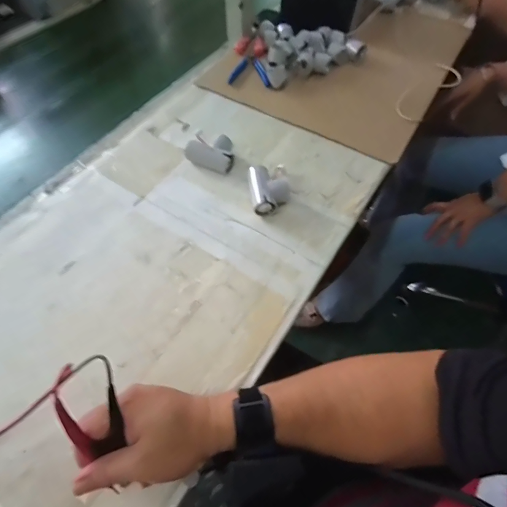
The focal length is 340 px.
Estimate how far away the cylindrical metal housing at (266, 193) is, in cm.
51.8
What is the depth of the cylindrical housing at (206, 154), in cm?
55.6
